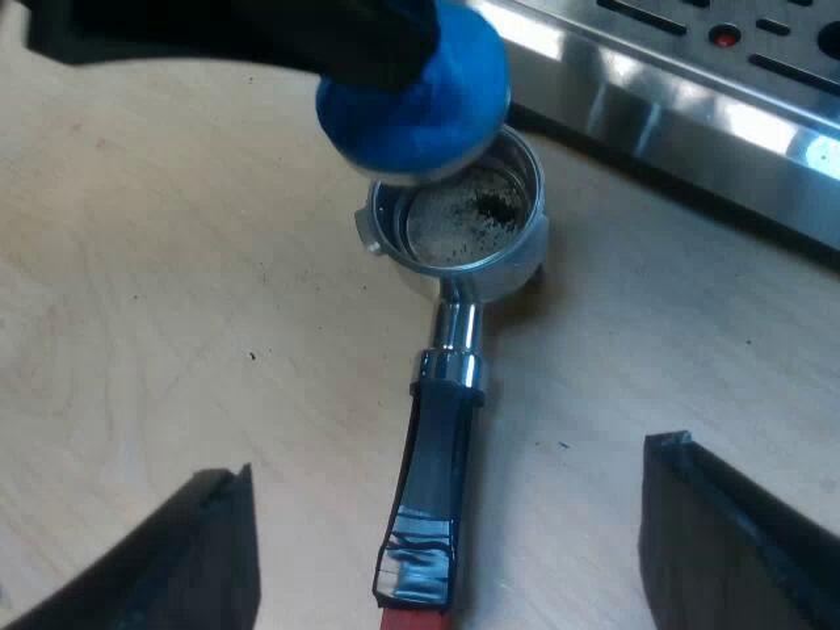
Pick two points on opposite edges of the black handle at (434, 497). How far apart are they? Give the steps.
True size ≈ 2.1 cm
Endpoints: (396, 491), (461, 502)
Apparent size = sqrt((461 - 396)^2 + (502 - 491)^2) = 66 px
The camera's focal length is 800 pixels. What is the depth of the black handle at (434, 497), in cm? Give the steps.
Distance from the camera = focal length * true size / apparent size = 800 * 2.1 / 66 = 25.5 cm
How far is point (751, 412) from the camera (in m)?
0.276
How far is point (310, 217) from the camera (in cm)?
35.1
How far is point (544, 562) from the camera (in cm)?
26.6
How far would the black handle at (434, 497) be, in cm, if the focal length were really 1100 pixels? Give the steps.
Distance from the camera = focal length * true size / apparent size = 1100 * 2.1 / 66 = 35.0 cm
